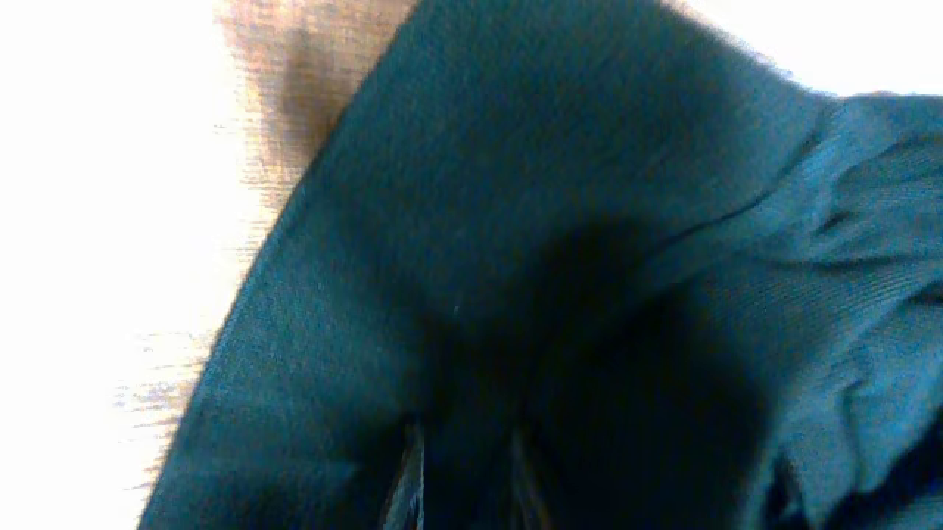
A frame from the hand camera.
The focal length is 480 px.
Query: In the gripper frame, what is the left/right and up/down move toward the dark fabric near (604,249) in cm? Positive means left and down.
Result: [-2.8, -3.2]
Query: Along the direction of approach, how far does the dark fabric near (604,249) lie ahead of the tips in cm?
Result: 1.9
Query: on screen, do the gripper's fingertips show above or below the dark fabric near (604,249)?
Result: below
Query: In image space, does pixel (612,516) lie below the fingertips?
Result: yes
